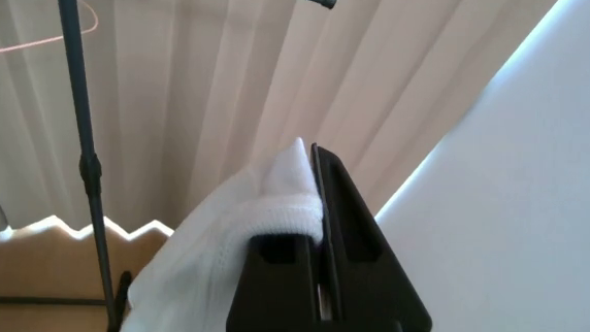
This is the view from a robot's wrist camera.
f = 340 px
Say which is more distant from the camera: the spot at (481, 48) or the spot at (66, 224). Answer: The spot at (66, 224) is further.
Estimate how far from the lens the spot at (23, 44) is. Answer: The depth is 76.6cm.
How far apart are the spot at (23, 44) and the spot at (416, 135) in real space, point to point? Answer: I get 110.7cm.
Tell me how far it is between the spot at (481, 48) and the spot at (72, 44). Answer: It's about 91.8cm.
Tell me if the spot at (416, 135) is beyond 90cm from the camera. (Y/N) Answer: Y
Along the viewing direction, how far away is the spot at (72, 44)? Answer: Roughly 41.1cm from the viewpoint.
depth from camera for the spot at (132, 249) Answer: Close to 131.8cm.
